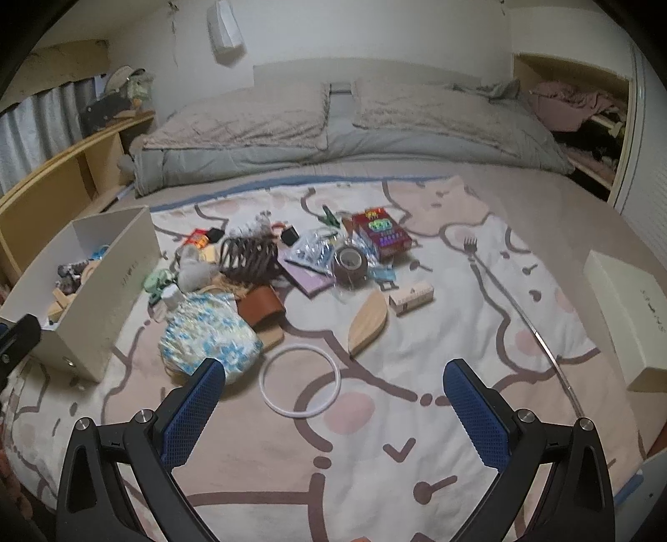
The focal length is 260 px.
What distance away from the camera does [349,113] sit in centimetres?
83.7

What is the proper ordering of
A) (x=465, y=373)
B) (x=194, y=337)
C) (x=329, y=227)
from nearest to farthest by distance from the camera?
(x=465, y=373) < (x=194, y=337) < (x=329, y=227)

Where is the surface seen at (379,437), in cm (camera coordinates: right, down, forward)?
(3.8, 13.2, 19.6)

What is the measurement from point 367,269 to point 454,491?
0.272 m

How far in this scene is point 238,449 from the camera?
186 millimetres

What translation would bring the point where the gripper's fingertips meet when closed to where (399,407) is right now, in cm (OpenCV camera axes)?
(5.8, 7.5, 8.7)

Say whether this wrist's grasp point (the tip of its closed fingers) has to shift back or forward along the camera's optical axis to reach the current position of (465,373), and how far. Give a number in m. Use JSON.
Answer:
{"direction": "back", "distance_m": 0.040}

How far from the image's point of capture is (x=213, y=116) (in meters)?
0.701

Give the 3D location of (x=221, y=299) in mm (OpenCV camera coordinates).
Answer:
(-142, 15, 299)

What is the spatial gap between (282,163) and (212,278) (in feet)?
1.858

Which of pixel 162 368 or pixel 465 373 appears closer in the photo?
pixel 465 373

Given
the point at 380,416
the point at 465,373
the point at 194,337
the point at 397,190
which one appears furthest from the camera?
the point at 397,190

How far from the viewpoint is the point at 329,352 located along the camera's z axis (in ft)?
0.869

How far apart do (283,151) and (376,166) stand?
0.302 meters

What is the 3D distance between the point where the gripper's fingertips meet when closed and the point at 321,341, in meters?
0.149

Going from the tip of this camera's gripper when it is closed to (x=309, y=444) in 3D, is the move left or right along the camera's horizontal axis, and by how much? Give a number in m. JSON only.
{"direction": "left", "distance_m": 0.024}

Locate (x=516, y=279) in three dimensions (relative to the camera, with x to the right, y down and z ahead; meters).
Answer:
(0.273, -0.012, 0.320)

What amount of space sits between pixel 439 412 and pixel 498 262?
270mm

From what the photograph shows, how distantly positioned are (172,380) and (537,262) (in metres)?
0.538

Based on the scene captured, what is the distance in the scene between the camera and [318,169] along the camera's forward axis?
0.738 m

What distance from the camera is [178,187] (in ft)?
2.400

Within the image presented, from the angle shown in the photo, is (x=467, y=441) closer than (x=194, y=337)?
Yes

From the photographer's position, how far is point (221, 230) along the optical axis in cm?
44.7

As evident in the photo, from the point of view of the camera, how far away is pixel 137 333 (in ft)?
0.926

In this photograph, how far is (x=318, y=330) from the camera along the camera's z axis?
0.287 m

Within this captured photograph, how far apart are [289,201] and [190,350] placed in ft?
1.242

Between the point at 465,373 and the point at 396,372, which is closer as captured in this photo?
the point at 465,373
